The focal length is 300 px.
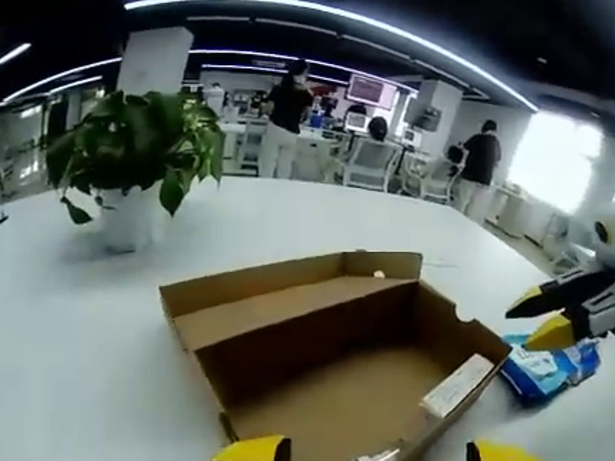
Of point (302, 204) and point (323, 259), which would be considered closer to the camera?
point (323, 259)

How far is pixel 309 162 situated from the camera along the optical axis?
3091mm

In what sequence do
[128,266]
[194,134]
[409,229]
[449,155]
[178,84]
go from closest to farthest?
1. [128,266]
2. [194,134]
3. [409,229]
4. [449,155]
5. [178,84]

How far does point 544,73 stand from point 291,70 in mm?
3499

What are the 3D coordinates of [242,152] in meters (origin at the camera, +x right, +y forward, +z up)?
(-0.690, 3.007, 0.817)

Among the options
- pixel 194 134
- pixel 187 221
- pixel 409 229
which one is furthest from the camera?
pixel 409 229

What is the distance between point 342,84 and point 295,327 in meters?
6.83

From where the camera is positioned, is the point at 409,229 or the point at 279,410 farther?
the point at 409,229

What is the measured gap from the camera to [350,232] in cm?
72.3

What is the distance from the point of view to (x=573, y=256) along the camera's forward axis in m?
1.70

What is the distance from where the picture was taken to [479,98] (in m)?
5.05

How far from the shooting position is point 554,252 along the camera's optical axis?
3.31 metres

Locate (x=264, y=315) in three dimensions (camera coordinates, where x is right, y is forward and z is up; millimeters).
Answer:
(-45, 286, -81)

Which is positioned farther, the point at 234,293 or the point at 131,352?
the point at 234,293

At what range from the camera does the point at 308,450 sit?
0.707ft

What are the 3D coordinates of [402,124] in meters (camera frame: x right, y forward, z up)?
(1.136, 3.635, 1.438)

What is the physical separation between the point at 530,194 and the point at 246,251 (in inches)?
197.90

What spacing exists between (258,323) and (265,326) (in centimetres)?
1.2

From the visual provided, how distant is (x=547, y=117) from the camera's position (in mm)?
3647

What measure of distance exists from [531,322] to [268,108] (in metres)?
2.75

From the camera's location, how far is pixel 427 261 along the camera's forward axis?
2.125 feet

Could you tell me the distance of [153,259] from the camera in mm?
495

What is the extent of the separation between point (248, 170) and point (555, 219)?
4.24 metres
